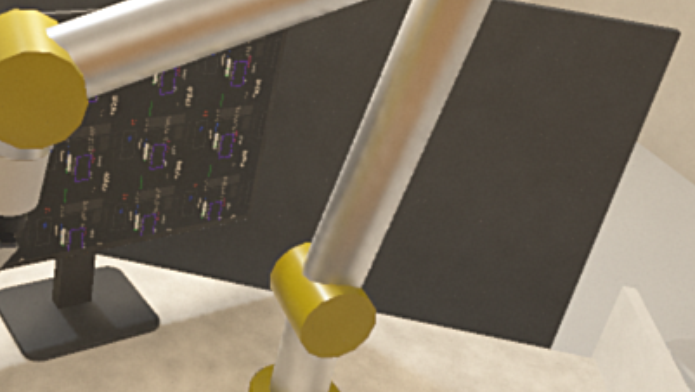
<question>Under 70 cm from the camera, the monitor near (92, 186)?
(A) No
(B) Yes</question>
<answer>(A)</answer>
<question>Under 46 cm from the camera, pixel (359, 259)?
(A) No
(B) Yes</question>
<answer>(A)</answer>
<question>Under 300 cm from the camera, pixel (272, 181)?
(A) No
(B) Yes</question>
<answer>(B)</answer>
